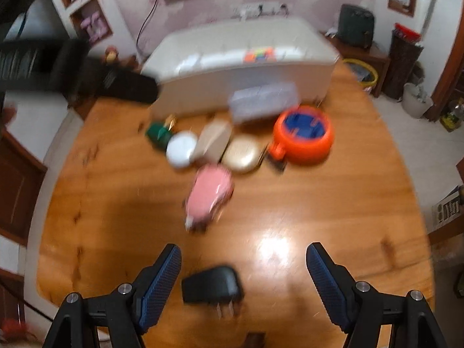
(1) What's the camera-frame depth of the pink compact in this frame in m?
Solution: 0.226 m
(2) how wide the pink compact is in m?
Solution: 0.039 m
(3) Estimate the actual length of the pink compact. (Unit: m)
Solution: 0.078 m
